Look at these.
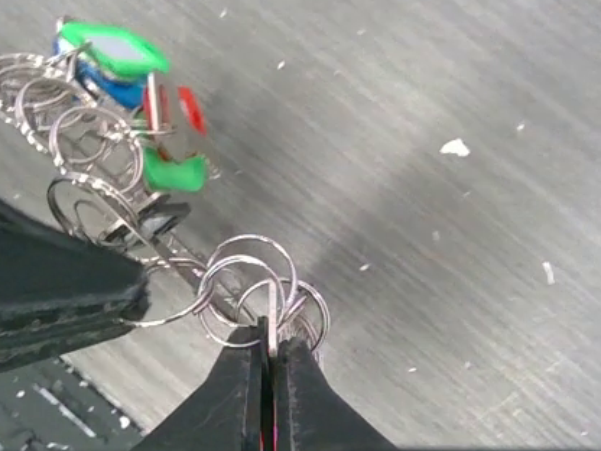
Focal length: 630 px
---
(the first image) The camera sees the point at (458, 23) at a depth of 26 centimetres.
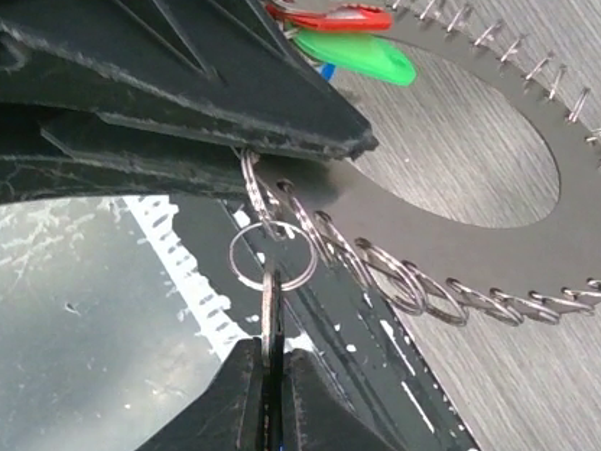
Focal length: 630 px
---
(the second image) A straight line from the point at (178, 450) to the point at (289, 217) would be 8 centimetres long.
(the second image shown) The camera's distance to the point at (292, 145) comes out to 14 centimetres.
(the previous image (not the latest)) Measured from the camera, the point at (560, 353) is 26 centimetres away.
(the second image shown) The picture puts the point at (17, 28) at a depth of 12 centimetres.
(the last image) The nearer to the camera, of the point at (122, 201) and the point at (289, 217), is the point at (289, 217).
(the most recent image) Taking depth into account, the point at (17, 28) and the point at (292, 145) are 6 centimetres apart.
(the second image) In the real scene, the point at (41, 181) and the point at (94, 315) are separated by 35 centimetres, point to point.
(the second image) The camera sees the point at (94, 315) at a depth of 48 centimetres.
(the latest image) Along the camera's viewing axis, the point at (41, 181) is 15 centimetres out.
